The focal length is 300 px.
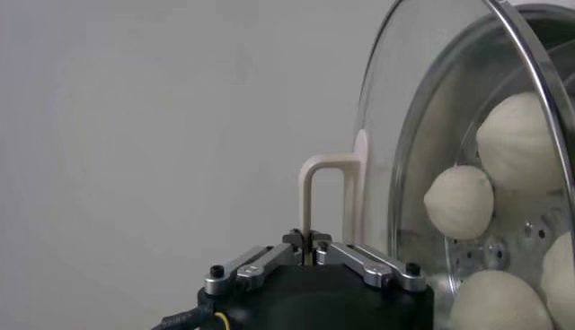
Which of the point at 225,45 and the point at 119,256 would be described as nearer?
the point at 225,45

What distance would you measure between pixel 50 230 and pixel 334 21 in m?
0.697

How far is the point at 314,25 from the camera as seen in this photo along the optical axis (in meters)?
0.547

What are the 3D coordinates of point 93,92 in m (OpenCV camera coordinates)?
(-0.375, -0.143, 0.559)

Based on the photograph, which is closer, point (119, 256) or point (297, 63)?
point (297, 63)

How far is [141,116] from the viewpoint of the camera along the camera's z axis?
56.5 cm

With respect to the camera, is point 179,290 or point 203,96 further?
point 179,290

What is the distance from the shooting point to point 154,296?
0.608m

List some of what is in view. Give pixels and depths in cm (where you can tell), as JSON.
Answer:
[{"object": "baozi", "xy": [459, 202], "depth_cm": 28.6}, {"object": "glass", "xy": [422, 125]}]

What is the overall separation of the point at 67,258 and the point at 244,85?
50.6cm

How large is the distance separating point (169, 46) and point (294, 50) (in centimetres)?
23.4

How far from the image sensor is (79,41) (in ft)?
1.794

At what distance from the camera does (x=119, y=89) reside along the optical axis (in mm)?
558

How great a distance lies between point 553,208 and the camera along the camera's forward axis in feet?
0.799

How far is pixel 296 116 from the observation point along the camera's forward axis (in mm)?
564

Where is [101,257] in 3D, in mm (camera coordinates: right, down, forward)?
(-386, 184, 599)

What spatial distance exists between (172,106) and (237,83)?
131mm

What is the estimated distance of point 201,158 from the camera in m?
0.574
